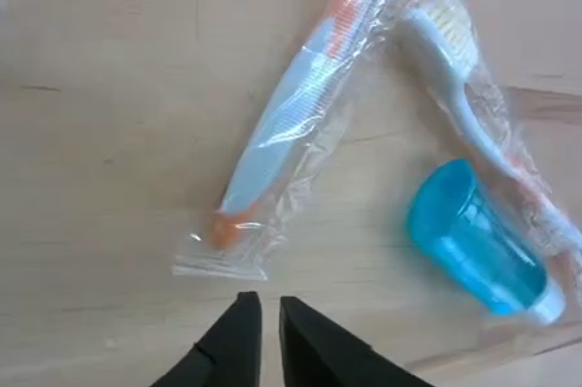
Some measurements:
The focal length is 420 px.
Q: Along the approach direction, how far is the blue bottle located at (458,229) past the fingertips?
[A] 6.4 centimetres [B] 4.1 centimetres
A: [B]
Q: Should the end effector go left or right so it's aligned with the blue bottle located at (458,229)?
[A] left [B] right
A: [B]
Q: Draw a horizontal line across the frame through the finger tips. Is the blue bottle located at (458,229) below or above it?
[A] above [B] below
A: [A]
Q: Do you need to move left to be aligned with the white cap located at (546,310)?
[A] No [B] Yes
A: [A]
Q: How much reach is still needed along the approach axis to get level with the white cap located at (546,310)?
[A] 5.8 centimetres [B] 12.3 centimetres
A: [A]
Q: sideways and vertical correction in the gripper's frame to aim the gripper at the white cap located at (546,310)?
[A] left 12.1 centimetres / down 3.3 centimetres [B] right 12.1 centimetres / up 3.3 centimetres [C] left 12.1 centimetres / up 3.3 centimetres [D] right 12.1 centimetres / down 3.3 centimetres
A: [D]
